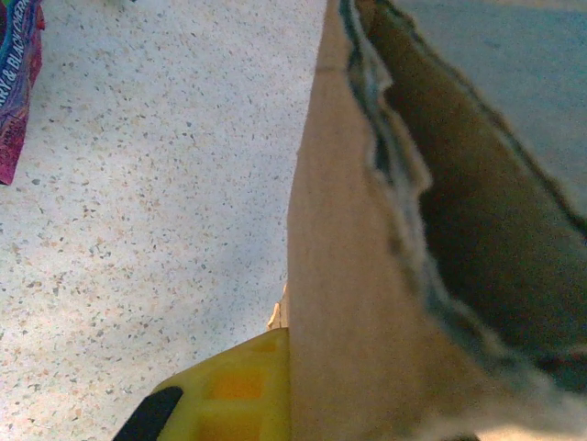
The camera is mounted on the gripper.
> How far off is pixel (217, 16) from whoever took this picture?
About 11 inches.
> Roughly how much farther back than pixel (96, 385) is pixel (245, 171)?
About 4 inches.
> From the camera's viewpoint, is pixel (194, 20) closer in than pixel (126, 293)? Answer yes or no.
No.
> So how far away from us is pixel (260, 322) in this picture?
About 13 inches.
